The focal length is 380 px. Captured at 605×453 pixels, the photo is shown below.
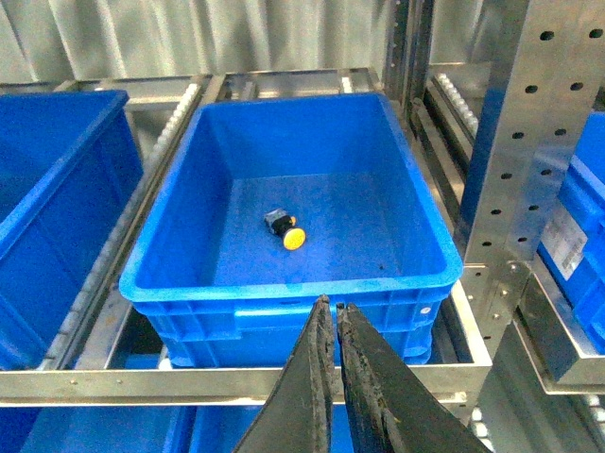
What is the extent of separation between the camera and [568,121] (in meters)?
0.384

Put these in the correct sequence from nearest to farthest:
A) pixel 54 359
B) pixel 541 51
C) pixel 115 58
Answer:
pixel 541 51 → pixel 54 359 → pixel 115 58

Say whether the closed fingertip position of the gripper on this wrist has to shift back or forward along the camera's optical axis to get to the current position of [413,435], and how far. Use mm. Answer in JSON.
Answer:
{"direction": "back", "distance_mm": 42}

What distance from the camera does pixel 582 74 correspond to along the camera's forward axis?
35.5 centimetres

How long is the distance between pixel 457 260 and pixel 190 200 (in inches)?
14.98

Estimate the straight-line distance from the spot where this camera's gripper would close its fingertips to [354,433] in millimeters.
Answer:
28

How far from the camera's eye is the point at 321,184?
0.748 m

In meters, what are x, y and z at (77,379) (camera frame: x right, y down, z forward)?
(-0.277, 0.183, 0.459)

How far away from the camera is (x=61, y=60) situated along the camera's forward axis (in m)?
1.150

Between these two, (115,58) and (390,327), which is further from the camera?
(115,58)

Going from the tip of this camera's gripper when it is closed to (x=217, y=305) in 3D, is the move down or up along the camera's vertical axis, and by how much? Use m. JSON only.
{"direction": "down", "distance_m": 0.049}

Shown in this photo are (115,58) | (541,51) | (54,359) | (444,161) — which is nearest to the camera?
(541,51)

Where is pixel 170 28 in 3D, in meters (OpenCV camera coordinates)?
(-0.388, -0.595, 1.095)

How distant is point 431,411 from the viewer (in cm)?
6.3

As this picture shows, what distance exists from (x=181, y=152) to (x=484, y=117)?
412 mm

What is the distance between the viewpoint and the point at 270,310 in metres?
0.355

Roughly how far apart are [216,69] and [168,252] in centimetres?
87.5

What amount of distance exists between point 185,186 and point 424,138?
2.025ft

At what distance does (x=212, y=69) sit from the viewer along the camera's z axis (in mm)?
1152

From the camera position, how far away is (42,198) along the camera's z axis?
1.540 ft

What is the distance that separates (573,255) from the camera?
1.577 ft

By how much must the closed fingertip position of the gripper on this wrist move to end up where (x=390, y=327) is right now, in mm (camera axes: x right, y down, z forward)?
(83, 77, 289)

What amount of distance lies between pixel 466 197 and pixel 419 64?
2.135ft

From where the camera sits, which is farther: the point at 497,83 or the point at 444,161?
the point at 444,161

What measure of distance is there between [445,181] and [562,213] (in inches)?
11.44

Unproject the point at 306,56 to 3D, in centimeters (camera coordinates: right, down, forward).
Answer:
(1.2, -52.7, 112.6)

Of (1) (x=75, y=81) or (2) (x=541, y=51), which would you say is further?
(1) (x=75, y=81)
